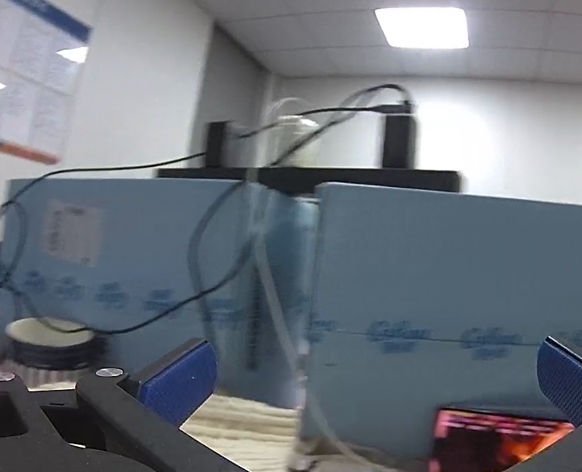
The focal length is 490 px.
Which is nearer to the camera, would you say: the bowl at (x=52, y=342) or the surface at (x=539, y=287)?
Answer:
surface at (x=539, y=287)
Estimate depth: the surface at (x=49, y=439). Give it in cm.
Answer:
7.2
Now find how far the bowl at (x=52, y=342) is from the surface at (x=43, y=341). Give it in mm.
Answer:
12
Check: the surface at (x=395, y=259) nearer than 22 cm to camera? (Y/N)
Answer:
N
